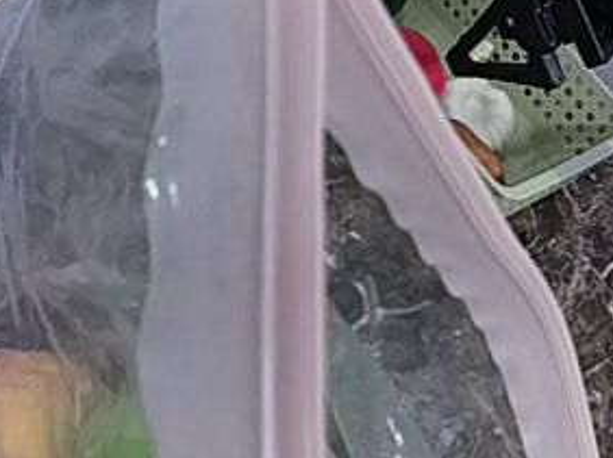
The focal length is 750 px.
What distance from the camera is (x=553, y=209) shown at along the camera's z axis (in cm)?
59.9

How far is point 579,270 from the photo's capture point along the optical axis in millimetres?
568

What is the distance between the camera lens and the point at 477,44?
44.6cm

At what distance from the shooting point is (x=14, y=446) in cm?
21.0
